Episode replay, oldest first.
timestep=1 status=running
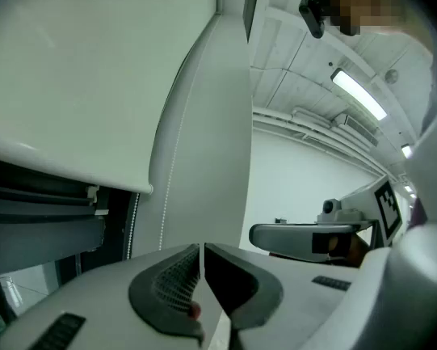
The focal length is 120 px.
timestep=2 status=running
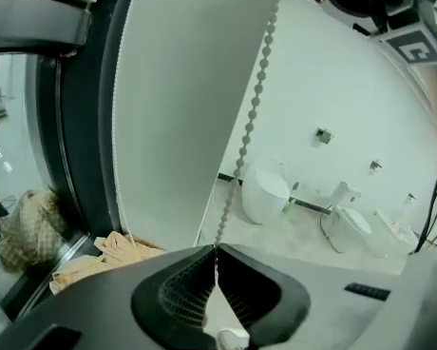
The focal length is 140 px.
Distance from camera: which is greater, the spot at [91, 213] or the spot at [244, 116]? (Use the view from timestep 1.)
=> The spot at [244, 116]
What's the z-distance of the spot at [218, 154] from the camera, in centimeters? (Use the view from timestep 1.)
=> 26.5 cm
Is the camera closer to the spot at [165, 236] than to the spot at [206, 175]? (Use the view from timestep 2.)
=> Nope
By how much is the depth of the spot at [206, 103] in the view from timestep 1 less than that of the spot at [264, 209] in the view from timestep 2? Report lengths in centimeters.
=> 103.1 cm
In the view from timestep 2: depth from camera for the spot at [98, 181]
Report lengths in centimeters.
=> 26.2 cm
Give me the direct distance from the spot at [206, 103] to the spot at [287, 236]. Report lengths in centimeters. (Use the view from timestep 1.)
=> 32.6 cm
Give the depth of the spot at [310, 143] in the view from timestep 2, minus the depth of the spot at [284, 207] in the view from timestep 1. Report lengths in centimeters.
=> -22.7 cm
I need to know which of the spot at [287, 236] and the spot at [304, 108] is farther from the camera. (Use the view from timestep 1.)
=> The spot at [304, 108]
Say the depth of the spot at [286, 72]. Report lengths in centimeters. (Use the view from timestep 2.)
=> 123.3 cm
